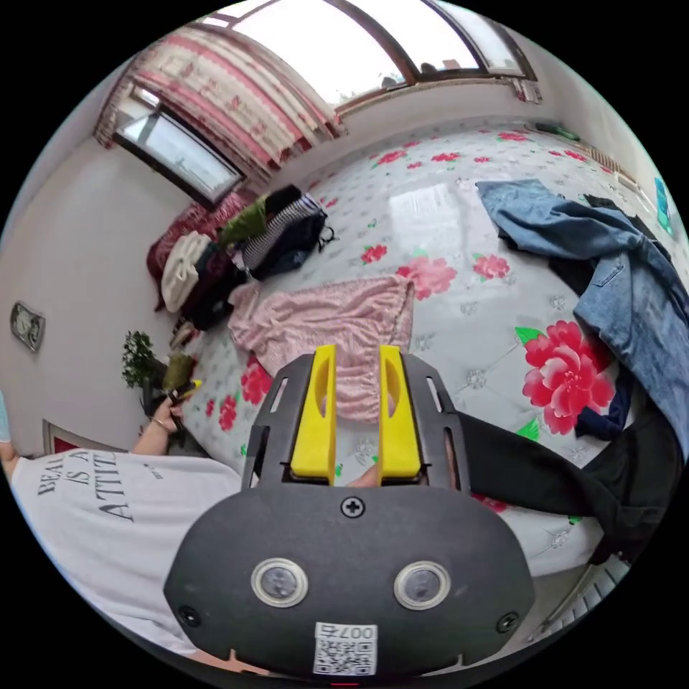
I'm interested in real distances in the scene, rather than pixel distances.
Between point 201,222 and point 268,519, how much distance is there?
2.38 m

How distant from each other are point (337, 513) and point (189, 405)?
1361 mm

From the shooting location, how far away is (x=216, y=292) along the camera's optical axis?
95.2 cm

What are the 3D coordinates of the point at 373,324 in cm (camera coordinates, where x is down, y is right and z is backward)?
(-6.6, 7.2, -50.0)

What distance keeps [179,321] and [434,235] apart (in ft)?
7.14

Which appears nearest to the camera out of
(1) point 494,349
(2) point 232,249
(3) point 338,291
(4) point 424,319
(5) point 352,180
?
(1) point 494,349

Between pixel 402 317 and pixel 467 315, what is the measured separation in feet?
0.51

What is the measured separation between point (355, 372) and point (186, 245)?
1.07 meters

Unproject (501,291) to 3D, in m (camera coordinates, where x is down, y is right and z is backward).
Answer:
(-0.137, 0.366, -0.376)

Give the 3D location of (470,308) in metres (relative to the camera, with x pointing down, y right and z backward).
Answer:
(-0.097, 0.288, -0.405)

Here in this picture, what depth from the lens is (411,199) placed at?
67.2 cm

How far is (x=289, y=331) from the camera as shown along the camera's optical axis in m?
0.69

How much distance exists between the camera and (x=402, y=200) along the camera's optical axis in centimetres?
70.2

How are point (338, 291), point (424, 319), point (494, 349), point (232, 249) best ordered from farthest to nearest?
1. point (232, 249)
2. point (338, 291)
3. point (424, 319)
4. point (494, 349)

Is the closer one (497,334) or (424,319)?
(497,334)

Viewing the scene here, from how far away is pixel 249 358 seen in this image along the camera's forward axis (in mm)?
774

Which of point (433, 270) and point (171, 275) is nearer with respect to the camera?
point (433, 270)

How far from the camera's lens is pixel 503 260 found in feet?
1.29

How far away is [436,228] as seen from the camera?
549 mm

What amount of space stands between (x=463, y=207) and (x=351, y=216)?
1.678 feet

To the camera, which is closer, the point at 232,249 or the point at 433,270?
the point at 433,270

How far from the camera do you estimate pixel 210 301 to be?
97.2cm

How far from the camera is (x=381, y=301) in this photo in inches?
20.79
